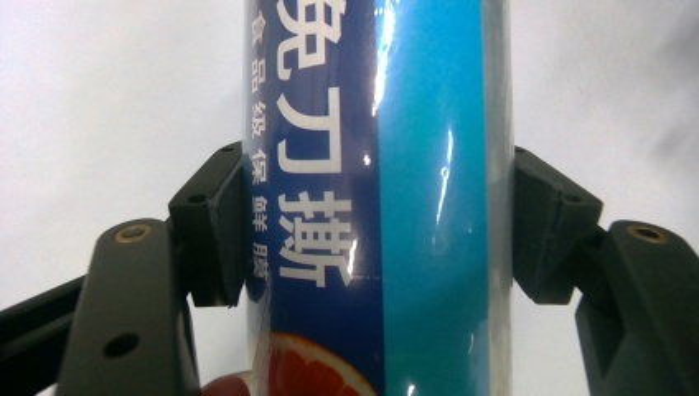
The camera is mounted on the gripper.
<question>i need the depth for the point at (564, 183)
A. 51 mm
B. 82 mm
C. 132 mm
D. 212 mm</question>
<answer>B. 82 mm</answer>
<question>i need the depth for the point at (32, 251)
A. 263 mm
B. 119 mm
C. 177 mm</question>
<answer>C. 177 mm</answer>
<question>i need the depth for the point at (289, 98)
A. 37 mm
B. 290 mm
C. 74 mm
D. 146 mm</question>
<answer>C. 74 mm</answer>
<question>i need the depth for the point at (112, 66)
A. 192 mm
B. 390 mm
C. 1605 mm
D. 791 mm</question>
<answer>A. 192 mm</answer>
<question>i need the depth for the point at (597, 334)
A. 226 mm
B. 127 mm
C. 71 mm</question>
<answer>C. 71 mm</answer>
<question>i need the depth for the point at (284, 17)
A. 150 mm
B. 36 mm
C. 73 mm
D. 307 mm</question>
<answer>C. 73 mm</answer>
